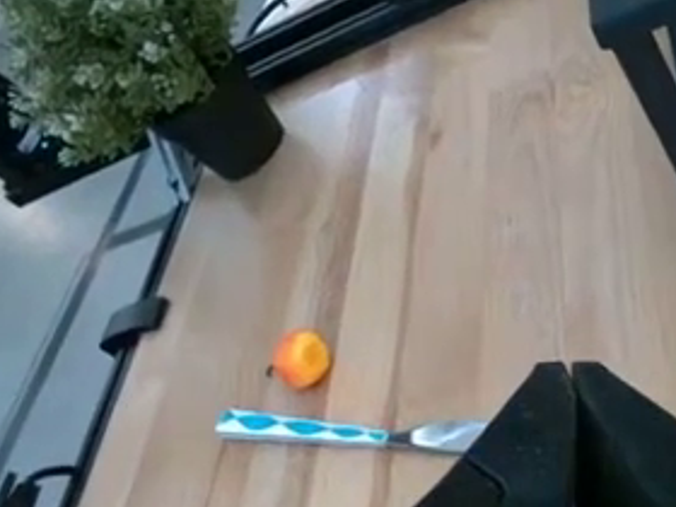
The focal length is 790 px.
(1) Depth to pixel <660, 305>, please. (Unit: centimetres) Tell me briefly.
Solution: Looks like 33.5 centimeters.
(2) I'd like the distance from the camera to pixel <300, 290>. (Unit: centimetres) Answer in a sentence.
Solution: The depth is 50.8 centimeters.
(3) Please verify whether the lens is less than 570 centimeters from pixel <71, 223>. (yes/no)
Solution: Yes.
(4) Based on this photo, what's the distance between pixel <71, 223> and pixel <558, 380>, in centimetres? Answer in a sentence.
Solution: My estimate is 318.8 centimeters.
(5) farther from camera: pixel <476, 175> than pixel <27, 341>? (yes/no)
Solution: No.
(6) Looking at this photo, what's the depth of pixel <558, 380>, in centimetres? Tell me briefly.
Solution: Roughly 9.4 centimeters.
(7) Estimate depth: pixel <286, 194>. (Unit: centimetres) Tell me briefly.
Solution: Roughly 59.3 centimeters.
